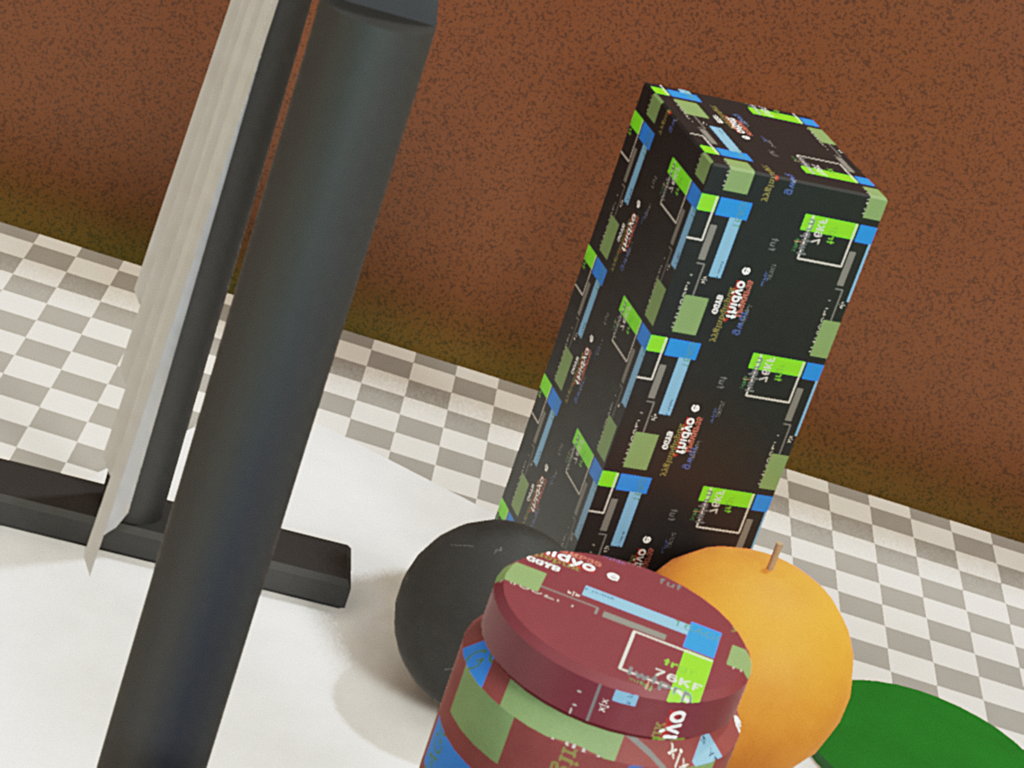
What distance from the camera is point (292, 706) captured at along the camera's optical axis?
89.9 cm

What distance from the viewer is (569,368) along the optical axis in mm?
986

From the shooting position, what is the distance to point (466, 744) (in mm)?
715

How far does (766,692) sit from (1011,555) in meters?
0.33

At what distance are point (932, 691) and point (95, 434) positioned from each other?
13.06 inches

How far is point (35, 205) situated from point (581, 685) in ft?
2.00

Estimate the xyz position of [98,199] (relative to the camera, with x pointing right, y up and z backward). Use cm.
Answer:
(-18.4, 8.2, -123.2)

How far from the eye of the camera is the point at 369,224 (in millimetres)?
532

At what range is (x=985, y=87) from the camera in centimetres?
118.6

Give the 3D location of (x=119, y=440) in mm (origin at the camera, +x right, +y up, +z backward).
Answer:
(-99, -14, -696)

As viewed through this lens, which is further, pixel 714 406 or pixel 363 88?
pixel 714 406

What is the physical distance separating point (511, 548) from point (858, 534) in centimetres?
30.5

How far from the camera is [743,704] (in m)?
0.90

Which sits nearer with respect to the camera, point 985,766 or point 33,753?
point 33,753

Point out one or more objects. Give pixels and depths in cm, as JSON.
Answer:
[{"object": "box", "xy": [693, 331], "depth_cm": 92.9}]

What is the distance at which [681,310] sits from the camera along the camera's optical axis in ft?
3.03

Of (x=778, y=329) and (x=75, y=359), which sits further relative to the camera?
(x=75, y=359)

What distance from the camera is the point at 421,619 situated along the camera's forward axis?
899 millimetres
